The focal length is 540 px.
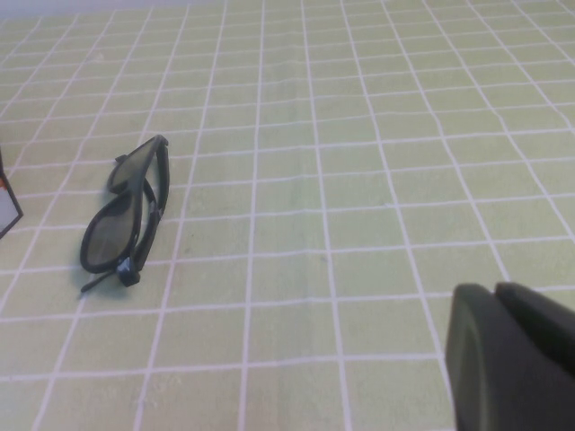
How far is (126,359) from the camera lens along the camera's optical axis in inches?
11.48

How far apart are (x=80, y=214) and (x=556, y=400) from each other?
14.48 inches

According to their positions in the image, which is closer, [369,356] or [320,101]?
[369,356]

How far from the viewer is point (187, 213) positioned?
0.382m

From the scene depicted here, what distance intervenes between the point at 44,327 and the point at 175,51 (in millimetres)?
387

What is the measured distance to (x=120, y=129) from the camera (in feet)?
1.577

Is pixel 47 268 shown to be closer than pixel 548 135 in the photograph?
Yes

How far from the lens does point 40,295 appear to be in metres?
0.331

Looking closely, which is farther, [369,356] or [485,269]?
[485,269]

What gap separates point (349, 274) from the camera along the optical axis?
0.329 m

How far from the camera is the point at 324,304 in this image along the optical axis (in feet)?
1.023

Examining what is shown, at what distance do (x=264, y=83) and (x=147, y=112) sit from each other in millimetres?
115

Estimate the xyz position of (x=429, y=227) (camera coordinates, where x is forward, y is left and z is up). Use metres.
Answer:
(0.357, -0.094, 0.000)

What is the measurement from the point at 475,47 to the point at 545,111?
0.139 meters

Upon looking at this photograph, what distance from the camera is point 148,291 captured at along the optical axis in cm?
32.8

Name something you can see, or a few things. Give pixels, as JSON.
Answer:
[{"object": "glasses", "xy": [127, 216]}]

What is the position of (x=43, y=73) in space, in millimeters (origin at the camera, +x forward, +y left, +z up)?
(585, 258, 164)

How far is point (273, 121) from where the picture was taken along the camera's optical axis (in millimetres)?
474
